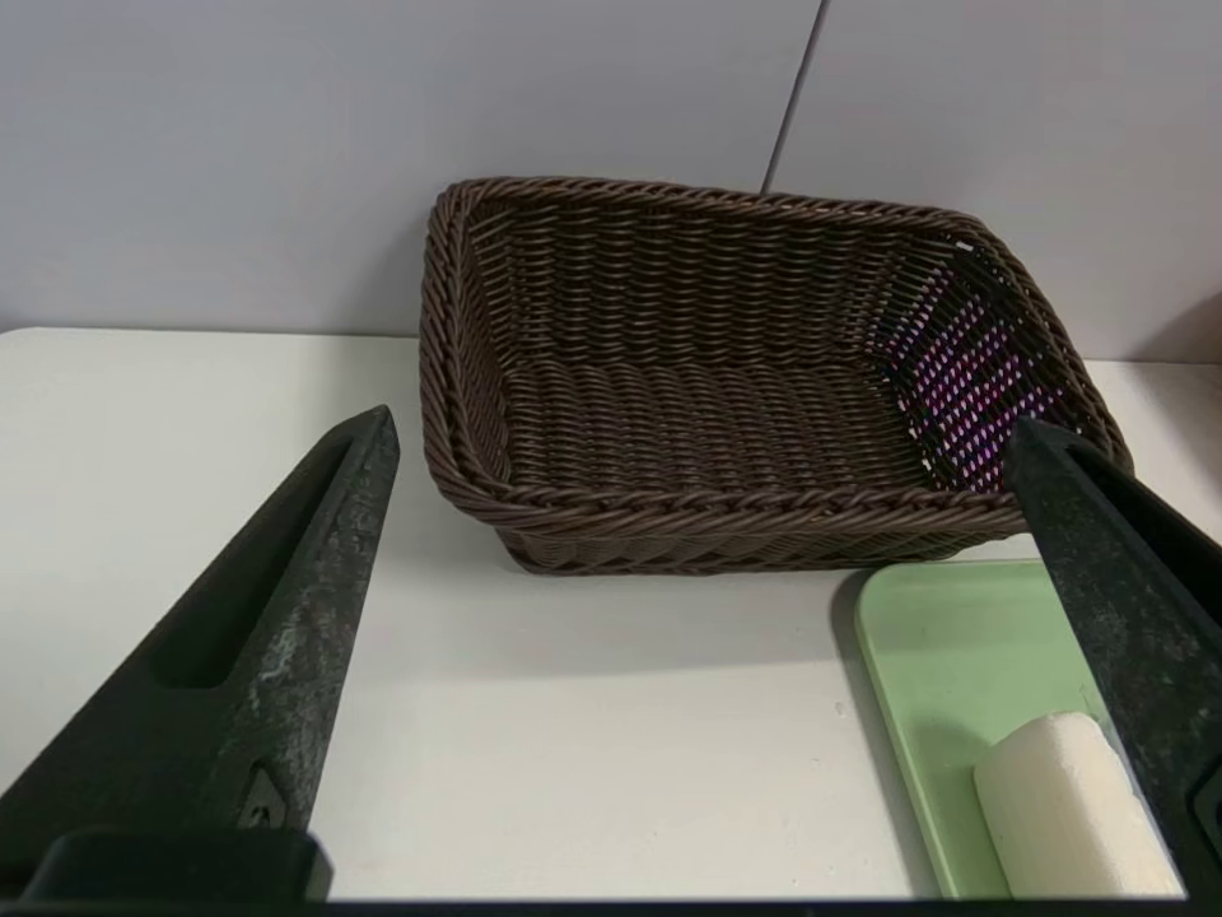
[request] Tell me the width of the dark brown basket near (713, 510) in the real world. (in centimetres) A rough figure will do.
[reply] about 19 centimetres
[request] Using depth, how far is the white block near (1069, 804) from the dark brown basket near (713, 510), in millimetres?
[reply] about 166 millimetres
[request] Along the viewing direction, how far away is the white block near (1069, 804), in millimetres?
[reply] about 292 millimetres
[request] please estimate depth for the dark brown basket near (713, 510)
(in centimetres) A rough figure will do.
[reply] about 30 centimetres
